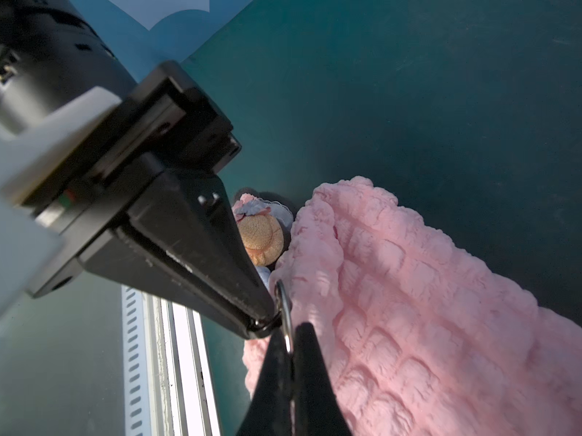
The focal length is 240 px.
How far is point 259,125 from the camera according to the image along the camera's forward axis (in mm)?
360

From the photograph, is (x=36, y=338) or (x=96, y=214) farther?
(x=36, y=338)

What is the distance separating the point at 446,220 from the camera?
0.23m

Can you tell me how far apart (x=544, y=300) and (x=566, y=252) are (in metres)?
0.04

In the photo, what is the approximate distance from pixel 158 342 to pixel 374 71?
1.385 feet

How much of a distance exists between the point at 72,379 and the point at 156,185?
1.445ft

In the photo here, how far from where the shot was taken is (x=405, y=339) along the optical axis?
6.48 inches

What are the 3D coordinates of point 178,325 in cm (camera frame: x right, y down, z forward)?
(-14.3, 12.6, 30.8)

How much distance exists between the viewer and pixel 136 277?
0.10m

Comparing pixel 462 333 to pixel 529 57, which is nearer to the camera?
pixel 462 333

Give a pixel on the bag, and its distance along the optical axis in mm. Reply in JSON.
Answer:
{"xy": [422, 321], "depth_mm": 165}

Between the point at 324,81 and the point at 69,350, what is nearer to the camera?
the point at 324,81

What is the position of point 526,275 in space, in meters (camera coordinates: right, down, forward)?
(0.181, 0.041, 0.199)

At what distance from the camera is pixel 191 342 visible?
295 mm

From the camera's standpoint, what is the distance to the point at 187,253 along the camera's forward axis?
0.10 metres

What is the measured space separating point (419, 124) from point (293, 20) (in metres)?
0.29

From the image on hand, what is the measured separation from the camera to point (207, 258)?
0.342 ft

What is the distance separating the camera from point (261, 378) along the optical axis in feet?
0.25
